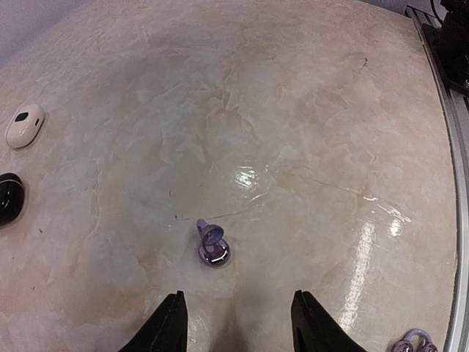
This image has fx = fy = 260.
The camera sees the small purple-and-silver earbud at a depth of 15 centimetres.
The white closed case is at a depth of 20 centimetres.
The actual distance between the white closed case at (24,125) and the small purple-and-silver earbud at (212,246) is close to 22 centimetres.
